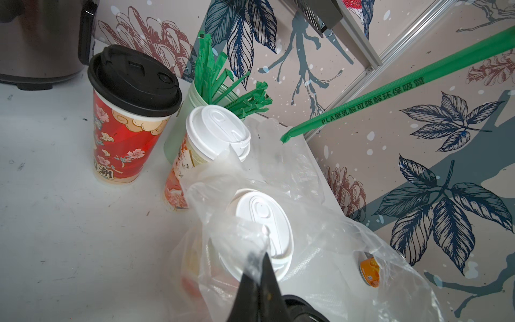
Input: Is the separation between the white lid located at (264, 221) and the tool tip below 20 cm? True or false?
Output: true
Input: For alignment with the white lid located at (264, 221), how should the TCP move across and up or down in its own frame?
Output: 0.8 cm to the right / 4.4 cm down
